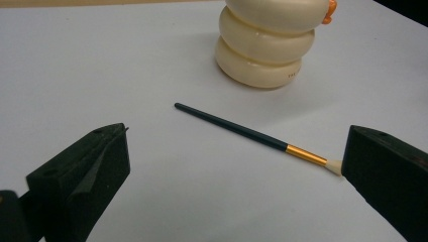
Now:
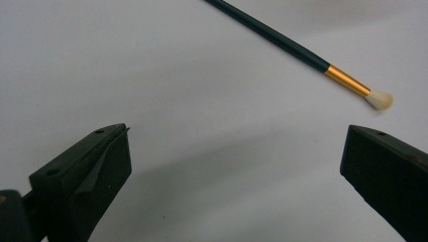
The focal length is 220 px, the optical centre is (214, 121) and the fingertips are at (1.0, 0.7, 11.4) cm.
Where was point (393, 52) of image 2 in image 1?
[336, 130]
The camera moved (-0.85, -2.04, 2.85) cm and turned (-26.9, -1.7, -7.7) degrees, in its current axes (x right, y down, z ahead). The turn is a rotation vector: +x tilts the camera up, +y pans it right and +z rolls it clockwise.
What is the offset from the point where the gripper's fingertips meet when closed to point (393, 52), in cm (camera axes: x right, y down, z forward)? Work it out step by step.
In image 1: (336, 130)
Lens distortion: small
Without the rotation = (336, 130) rotated by (26.9, 1.7, 7.7) degrees = (360, 40)
Disparity in x = 360 − 393 = -33 px
Pixels from centre = 360 − 214 = 146 px
Depth = (focal length × move right − pixels from centre × move ahead) / disparity = (220 × (-0.85) − 146 × 2.85) / (-33) = (-187 − 416.1) / (-33) = -603.1 / (-33) = 18.3 cm
Right of the camera ≈ 15.1 cm
Down from the camera ≈ -5.8 cm
Offset = (right, down, depth) − fingertips = (15.1, -5.8, 18.3) − (1.0, 0.7, 11.4) = (14.1, -6.5, 6.9) cm
Is that point where the fingertips would close? no
